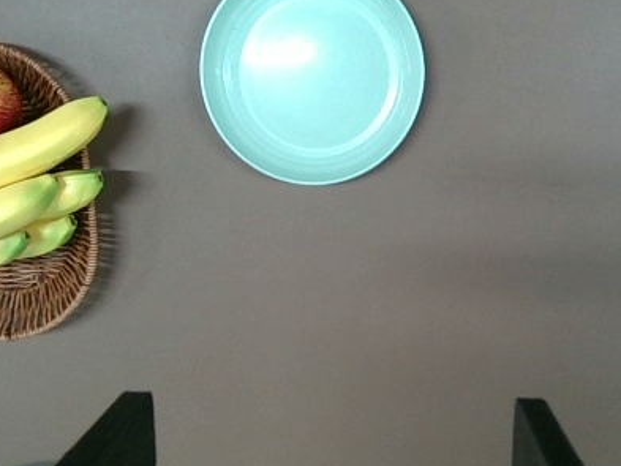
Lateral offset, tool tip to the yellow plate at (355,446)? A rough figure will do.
Not in view.
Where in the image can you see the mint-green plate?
(313,70)
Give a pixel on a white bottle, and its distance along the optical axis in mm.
Not in view.
